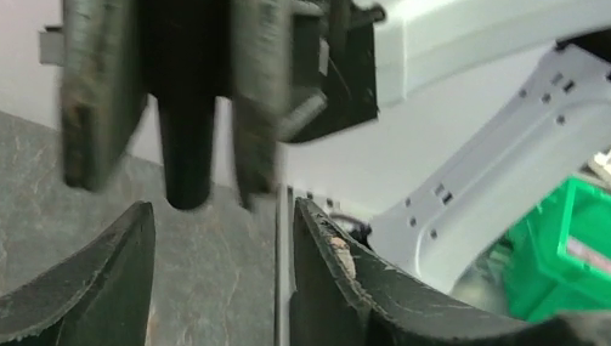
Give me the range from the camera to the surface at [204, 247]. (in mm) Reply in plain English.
The estimated depth of the surface at [204, 247] from the camera is 569 millimetres.
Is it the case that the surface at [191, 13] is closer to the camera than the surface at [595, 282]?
Yes.
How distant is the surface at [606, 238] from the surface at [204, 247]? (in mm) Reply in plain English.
The estimated distance from the surface at [606, 238] to the surface at [204, 247] is 526 millimetres.
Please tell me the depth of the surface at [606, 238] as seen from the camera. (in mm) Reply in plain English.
In camera coordinates, the surface at [606, 238] has a depth of 743 millimetres.
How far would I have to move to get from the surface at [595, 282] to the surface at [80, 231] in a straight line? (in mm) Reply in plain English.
The surface at [595, 282] and the surface at [80, 231] are 572 millimetres apart.
